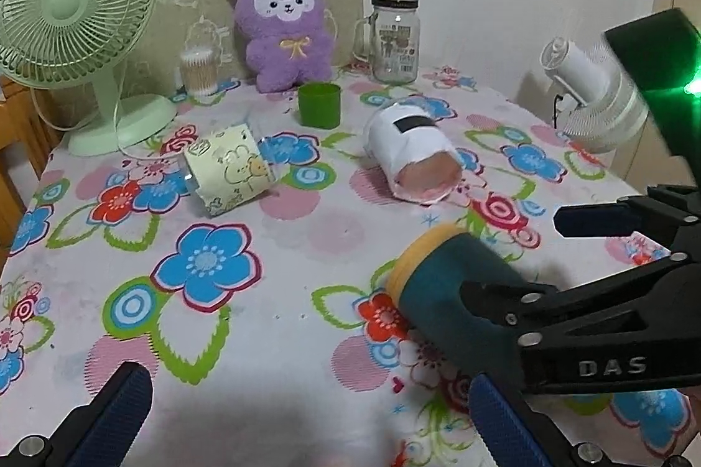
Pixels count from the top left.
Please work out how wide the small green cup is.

Probably around 49 millimetres.

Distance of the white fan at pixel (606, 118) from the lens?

Approximately 599 millimetres.

